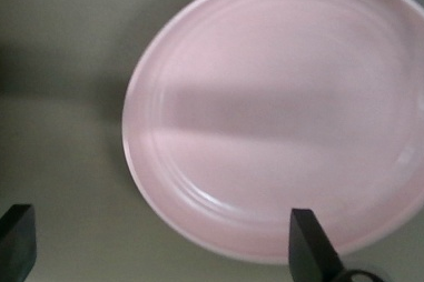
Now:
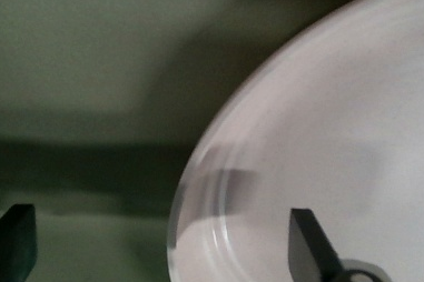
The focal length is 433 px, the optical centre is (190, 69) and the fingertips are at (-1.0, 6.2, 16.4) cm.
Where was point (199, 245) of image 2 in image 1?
[144, 140]
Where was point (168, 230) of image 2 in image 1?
[123, 130]
